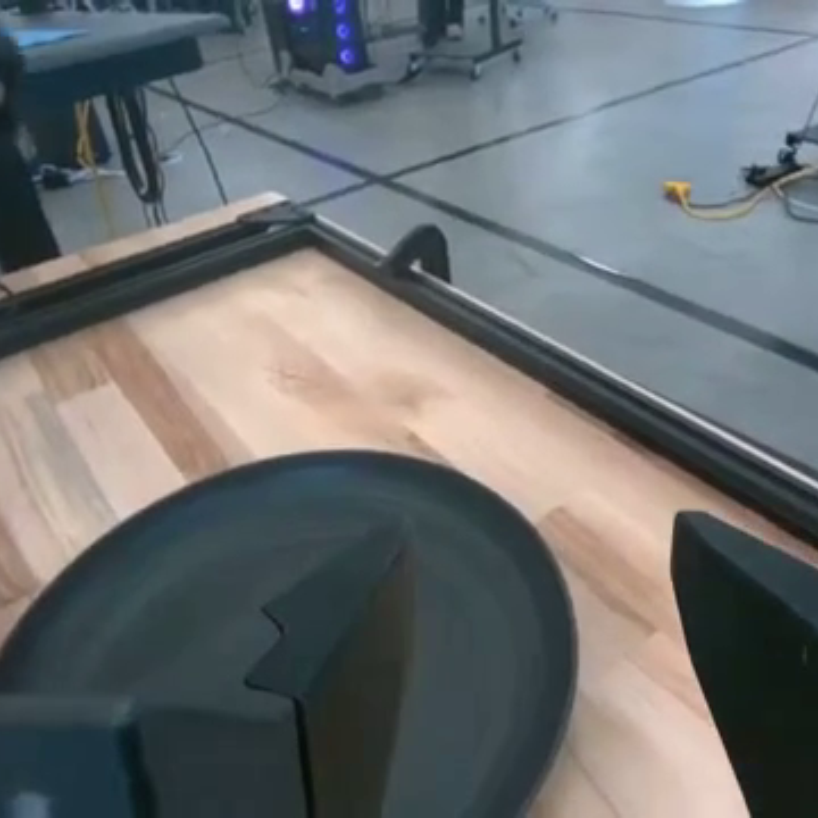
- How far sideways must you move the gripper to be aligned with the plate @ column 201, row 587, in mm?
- Left: 150 millimetres.
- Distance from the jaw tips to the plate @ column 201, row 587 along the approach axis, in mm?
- 222 millimetres.
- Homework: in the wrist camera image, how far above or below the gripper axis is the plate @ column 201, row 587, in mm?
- Down: 157 millimetres.
